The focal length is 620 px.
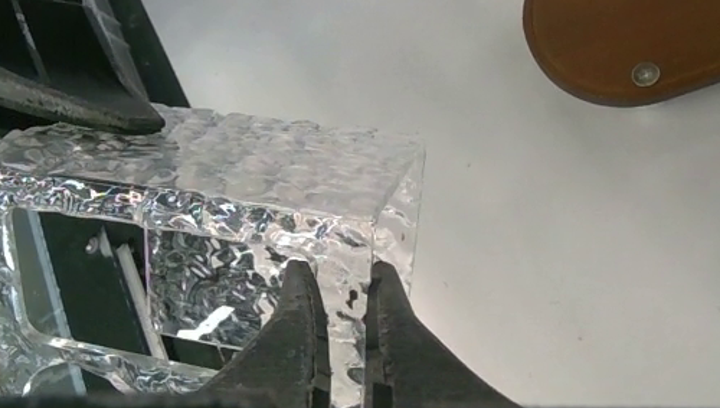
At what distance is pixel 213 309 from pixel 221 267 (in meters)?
0.014

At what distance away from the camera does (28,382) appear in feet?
0.542

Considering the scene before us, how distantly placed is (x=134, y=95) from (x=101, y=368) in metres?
0.076

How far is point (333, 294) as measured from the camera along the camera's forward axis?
0.118m

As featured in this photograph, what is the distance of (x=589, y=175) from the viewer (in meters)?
0.303

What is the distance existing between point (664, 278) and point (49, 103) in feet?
0.834

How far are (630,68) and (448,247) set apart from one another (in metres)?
0.123

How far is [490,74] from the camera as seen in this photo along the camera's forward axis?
0.339m

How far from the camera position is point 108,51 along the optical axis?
0.666ft

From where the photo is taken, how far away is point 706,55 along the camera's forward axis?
0.265 meters

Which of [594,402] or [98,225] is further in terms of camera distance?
[98,225]

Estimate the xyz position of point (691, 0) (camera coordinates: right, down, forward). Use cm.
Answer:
(14.7, -9.0, 27.3)

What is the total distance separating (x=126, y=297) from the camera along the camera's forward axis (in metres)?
0.421

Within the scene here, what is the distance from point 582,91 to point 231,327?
0.204 metres

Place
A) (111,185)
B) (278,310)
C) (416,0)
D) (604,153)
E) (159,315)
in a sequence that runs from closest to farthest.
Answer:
(278,310) → (111,185) → (159,315) → (604,153) → (416,0)

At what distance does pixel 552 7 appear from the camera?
0.993 ft

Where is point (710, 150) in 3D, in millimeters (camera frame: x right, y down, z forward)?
(159, -24, 280)

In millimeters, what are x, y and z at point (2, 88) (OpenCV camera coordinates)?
(-96, -31, 164)

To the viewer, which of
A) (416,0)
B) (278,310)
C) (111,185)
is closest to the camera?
(278,310)

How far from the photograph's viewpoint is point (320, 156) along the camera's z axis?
163 mm

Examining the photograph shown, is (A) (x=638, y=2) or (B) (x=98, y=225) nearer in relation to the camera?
(A) (x=638, y=2)

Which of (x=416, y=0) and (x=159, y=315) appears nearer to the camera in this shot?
(x=159, y=315)

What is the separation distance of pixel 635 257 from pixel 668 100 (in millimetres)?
72
